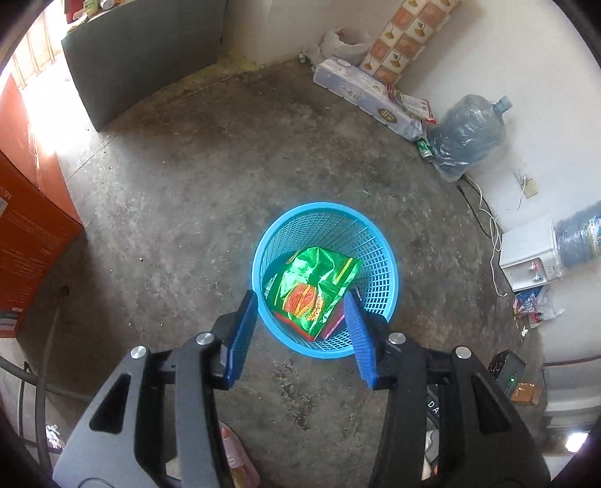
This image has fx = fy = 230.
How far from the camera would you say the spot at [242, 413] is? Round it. approximately 41 cm
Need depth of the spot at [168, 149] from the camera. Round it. approximately 54 cm
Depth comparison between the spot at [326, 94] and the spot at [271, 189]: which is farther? the spot at [326, 94]
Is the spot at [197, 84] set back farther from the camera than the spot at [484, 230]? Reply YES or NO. NO
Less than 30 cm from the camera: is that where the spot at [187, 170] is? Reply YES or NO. NO
